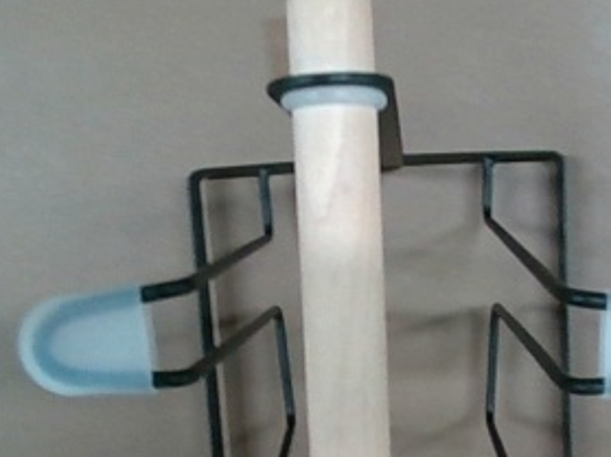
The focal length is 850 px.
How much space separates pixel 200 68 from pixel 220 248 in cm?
6.4

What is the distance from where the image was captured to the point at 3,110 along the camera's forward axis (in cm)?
33.0

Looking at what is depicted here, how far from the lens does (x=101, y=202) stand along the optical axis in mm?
325

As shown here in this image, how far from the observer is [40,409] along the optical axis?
330 mm

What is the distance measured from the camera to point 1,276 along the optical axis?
33.2 centimetres

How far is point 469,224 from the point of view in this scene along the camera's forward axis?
0.305 metres

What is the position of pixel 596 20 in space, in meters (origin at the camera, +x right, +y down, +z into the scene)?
(0.102, -0.072, 0.297)

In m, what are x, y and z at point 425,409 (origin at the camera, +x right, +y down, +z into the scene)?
(0.045, 0.067, 0.308)

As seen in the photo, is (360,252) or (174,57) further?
(174,57)

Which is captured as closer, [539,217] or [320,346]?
[320,346]

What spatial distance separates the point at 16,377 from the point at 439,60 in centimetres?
19.6

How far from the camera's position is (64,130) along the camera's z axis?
32.7 cm

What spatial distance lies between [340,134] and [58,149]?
217 mm

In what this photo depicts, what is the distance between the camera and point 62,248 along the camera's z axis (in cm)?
32.8

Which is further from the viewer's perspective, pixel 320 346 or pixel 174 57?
pixel 174 57

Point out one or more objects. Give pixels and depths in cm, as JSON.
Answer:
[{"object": "rod", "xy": [344, 357], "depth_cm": 13.3}]

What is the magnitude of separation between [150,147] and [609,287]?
174 millimetres

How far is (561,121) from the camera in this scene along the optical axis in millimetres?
299
